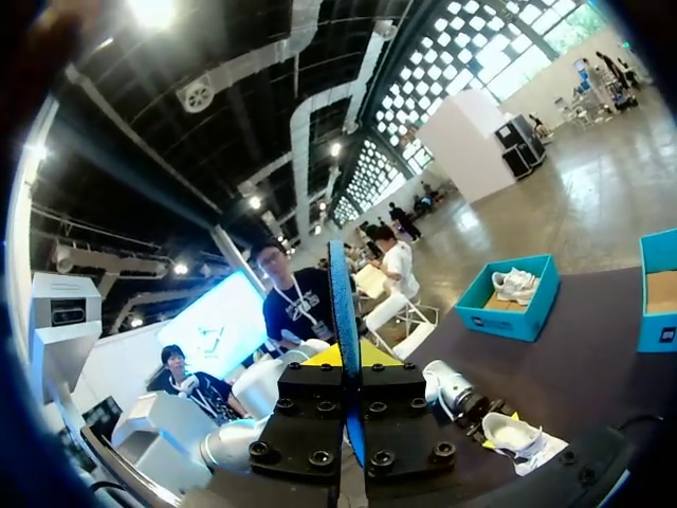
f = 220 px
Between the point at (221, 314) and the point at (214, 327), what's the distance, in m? Approx. 0.131 meters.
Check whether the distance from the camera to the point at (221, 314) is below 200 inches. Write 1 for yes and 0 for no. 1
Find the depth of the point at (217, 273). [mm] Approx. 6359 millimeters.
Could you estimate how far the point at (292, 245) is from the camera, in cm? Approx. 695.3 centimeters.
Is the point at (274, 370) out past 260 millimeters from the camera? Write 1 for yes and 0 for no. 1
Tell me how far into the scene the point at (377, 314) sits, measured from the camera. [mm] Approx. 1931 millimeters.
